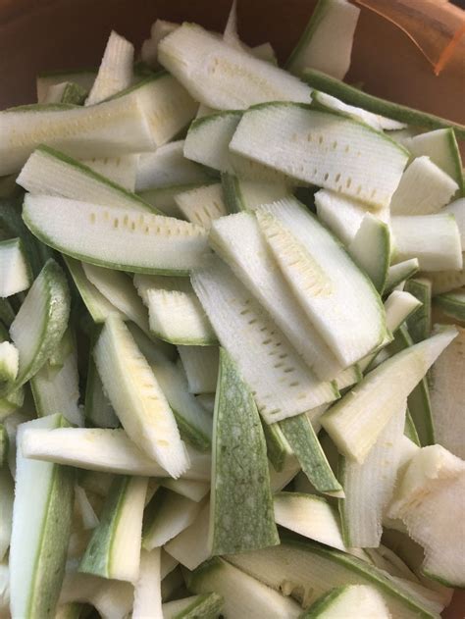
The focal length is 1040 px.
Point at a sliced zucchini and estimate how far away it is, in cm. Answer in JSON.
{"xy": [238, 470], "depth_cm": 34.7}
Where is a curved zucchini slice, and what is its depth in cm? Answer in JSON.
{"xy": [117, 233], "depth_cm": 37.7}
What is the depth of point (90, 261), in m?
0.37
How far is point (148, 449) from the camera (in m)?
0.35
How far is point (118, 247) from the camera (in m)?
0.38
